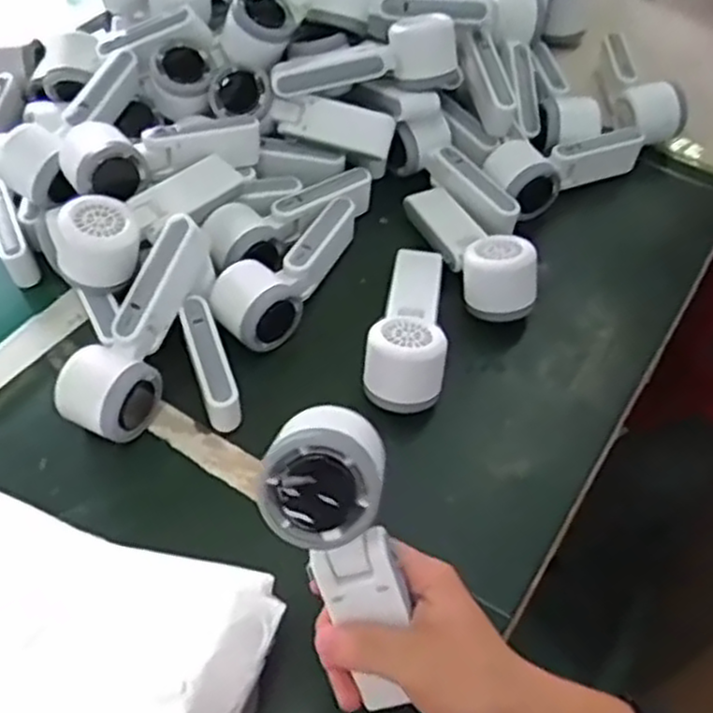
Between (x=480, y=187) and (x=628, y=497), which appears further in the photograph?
(x=628, y=497)

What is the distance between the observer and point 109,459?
1.782 ft

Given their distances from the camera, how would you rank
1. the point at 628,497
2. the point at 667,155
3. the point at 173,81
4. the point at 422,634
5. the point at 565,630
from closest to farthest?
the point at 422,634, the point at 173,81, the point at 667,155, the point at 565,630, the point at 628,497

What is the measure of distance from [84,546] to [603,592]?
96.4 centimetres

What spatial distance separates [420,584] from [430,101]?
1.495 ft

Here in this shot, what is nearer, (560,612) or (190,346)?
(190,346)

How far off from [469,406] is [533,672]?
221 mm

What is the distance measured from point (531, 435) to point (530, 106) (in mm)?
355

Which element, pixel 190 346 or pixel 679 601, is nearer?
pixel 190 346

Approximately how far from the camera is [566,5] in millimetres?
842

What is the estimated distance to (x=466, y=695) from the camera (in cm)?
37.5

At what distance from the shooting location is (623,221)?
83.2 cm

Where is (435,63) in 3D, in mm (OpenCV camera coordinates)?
(72, -266, 680)

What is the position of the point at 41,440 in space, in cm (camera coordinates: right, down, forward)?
(-22.8, 6.1, 54.3)

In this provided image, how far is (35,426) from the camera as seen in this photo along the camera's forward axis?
21.67 inches

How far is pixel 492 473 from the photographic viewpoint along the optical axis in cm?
56.2

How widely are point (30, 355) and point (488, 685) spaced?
0.428 metres

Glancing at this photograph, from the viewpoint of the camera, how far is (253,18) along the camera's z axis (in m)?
0.669

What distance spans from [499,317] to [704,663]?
1.857 ft

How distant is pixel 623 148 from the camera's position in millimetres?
728

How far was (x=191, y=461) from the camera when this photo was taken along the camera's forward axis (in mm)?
543

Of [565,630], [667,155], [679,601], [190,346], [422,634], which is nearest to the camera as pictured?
[422,634]

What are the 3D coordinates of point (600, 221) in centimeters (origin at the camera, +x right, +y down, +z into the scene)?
(27.6, -15.3, 84.7)
